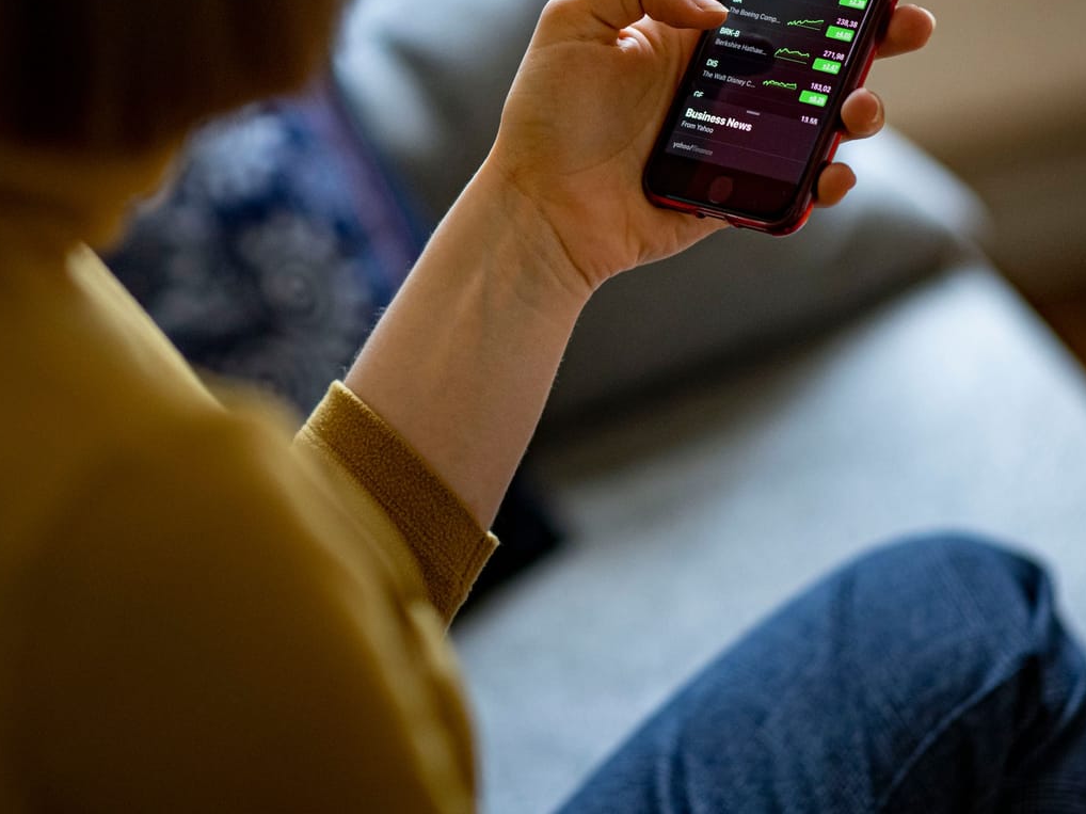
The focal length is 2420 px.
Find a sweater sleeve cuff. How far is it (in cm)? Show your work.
Position in the image: (403, 495)
Endpoints: (325, 393), (474, 585)
Apparent size = sqrt((474 - 325)^2 + (585 - 393)^2) = 243 px
Actual size ≈ 7.5 cm
Distance from the camera = focal length * actual size / apparent size = 2420 * 7.5 / 243 = 74.7 cm
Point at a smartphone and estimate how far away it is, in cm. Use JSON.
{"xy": [795, 28], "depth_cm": 82.0}
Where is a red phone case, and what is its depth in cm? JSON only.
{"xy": [860, 46], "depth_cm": 80.9}
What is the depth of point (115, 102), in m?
0.58
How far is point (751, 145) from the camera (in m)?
0.82
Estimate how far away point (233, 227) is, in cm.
104.8
